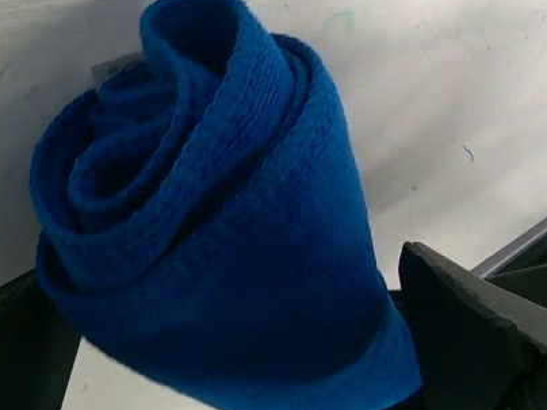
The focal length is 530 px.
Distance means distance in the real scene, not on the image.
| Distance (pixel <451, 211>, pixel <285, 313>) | 9.3 inches. |
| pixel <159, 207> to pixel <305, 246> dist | 1.2 inches. |
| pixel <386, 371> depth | 5.5 inches. |
